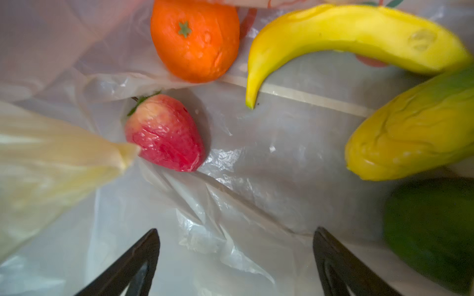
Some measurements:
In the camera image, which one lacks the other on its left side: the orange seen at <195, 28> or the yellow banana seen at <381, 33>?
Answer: the orange
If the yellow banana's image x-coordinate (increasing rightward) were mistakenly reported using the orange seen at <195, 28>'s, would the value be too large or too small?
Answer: too small
